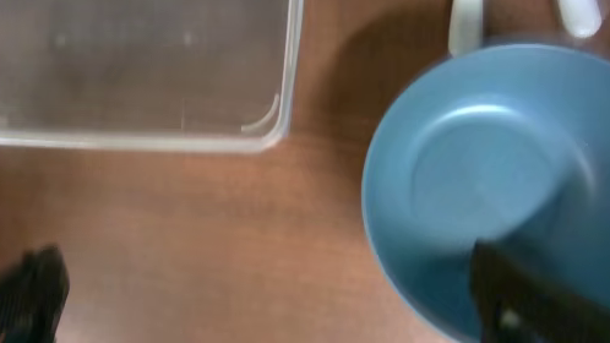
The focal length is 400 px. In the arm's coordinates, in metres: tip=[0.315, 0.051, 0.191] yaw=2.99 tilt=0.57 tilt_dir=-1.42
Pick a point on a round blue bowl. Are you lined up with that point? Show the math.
Round blue bowl: at (506, 178)
Where the gripper would land: (309, 200)
Offset right in the picture ≈ 0.132 m
Offset up in the picture ≈ 0.017 m
Picture right, in the arm's axes = (cos(yaw), sin(yaw)) = (cos(2.99), sin(2.99)) = (-0.989, 0.151)
Picture up, in the arm's axes = (-sin(yaw), cos(yaw)) = (-0.151, -0.989)
Move = offset right × picture right + offset up × picture up = 0.132 × (-0.989, 0.151) + 0.017 × (-0.151, -0.989) = (-0.133, 0.003) m
New position = tip + move = (0.315, 0.051) + (-0.133, 0.003) = (0.182, 0.054) m
Length of the move = √((-0.133)² + 0.003²) = 0.133 m
Lined up (within 0.02 m)? 0.133 ≥ 0.02, so no
